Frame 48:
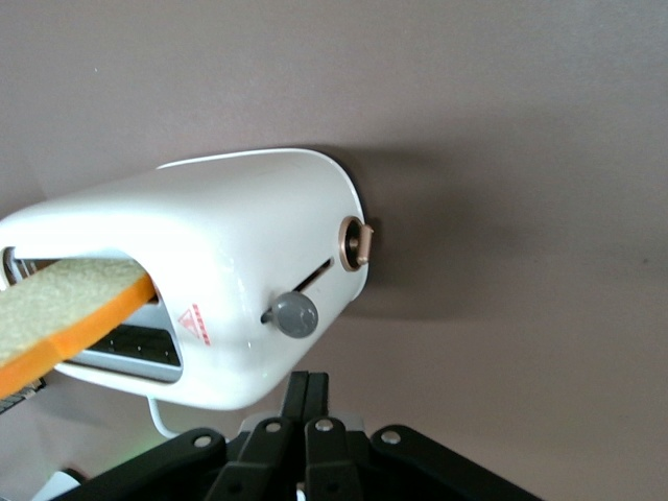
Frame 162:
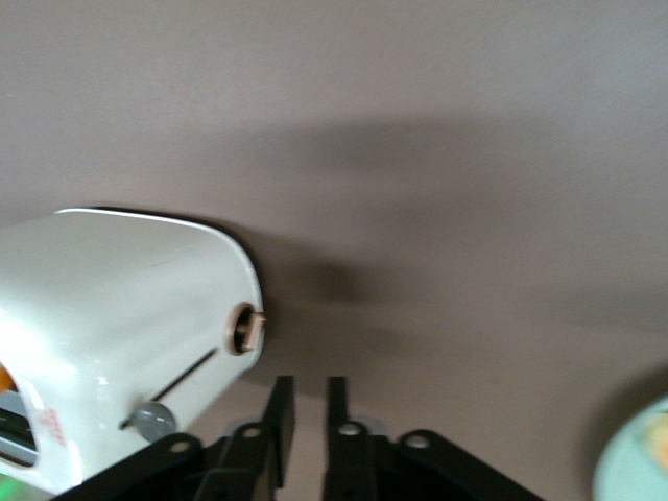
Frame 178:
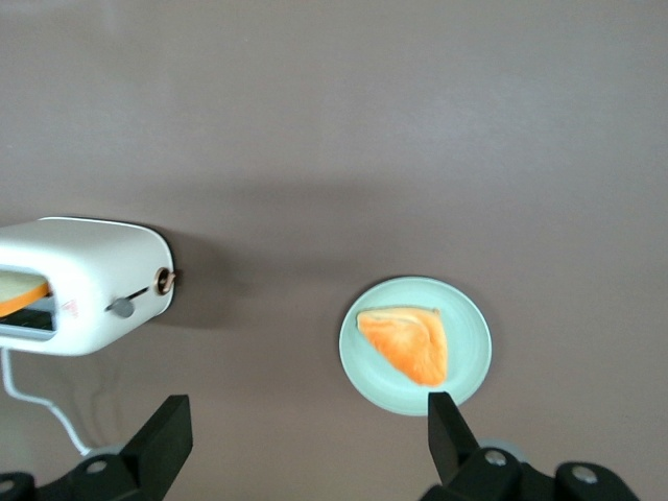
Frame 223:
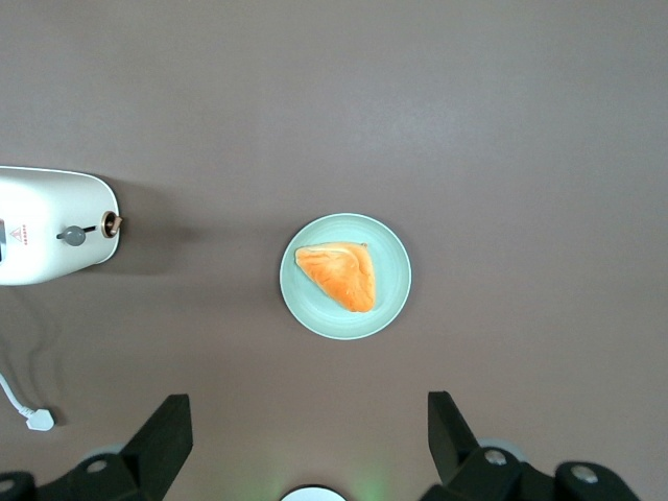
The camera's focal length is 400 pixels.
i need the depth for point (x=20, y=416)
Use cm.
67.4 centimetres

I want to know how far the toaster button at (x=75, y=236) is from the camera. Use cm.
47.0 centimetres

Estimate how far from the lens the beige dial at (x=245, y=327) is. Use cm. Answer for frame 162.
29.1 centimetres

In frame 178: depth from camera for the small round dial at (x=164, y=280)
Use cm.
54.3 centimetres

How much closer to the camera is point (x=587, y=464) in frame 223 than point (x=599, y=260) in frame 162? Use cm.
14.4 centimetres

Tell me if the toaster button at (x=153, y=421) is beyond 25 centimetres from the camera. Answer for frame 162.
No

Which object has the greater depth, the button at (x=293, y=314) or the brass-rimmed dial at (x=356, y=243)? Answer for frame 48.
The brass-rimmed dial

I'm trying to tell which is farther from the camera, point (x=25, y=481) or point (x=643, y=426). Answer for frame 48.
Point (x=25, y=481)

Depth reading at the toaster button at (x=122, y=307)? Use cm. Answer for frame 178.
44.3 centimetres

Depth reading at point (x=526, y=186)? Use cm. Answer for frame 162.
23.7 centimetres

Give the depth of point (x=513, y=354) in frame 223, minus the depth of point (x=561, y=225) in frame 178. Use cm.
16.9 centimetres

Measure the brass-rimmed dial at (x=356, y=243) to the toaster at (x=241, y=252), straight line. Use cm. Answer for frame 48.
10.4 centimetres

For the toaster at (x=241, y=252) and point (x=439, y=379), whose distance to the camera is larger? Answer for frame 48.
Point (x=439, y=379)

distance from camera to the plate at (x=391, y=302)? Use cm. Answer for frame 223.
63.1 centimetres

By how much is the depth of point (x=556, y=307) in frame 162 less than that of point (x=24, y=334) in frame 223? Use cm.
39.3 centimetres

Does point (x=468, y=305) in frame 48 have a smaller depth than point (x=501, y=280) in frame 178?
Yes

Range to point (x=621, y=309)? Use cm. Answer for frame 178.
50.6 centimetres

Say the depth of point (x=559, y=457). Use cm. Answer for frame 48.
32.4 centimetres

